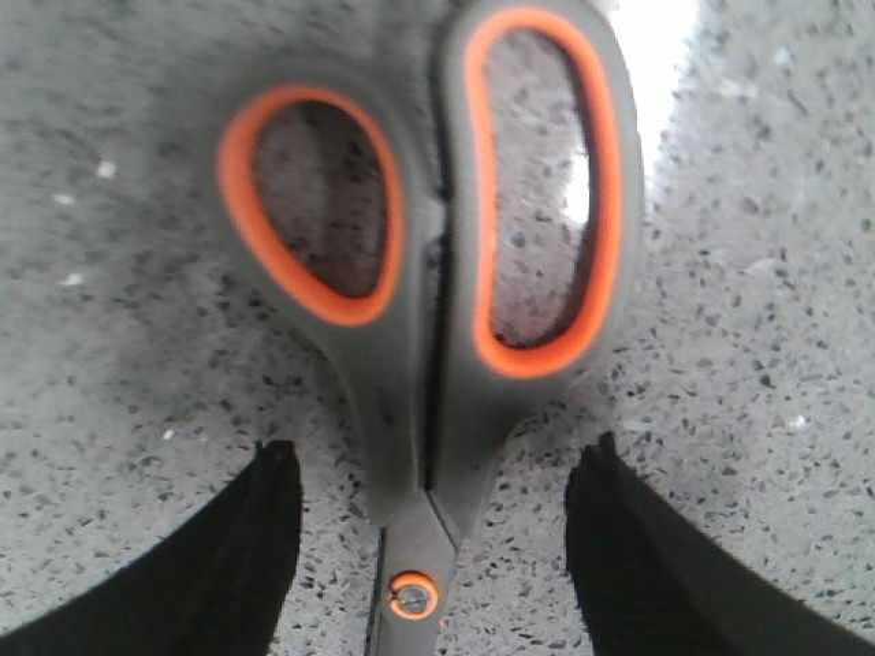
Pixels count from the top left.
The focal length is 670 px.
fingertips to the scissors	right 0.1 cm, then up 0.9 cm, then forward 1.9 cm
